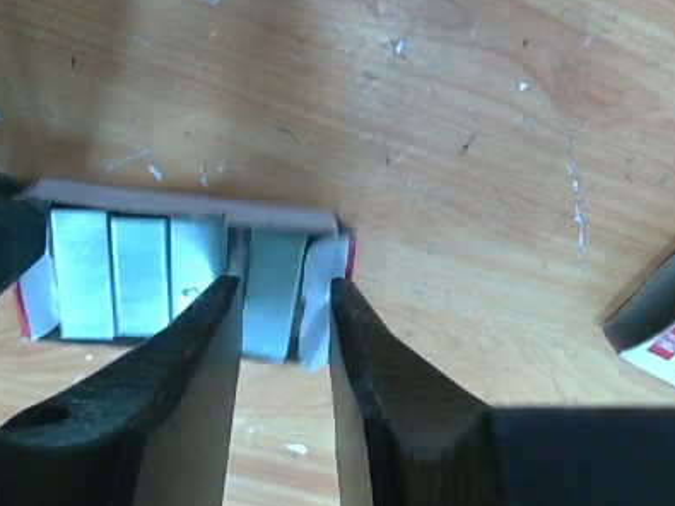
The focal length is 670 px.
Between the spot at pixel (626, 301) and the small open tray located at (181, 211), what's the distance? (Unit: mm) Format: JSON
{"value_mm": 121}
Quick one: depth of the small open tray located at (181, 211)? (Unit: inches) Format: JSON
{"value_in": 5.7}
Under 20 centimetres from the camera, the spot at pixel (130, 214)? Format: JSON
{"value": true}
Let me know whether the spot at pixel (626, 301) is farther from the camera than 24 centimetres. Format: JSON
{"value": false}
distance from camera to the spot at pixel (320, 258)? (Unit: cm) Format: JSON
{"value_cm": 14.9}
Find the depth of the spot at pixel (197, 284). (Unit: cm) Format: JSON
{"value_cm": 15.0}
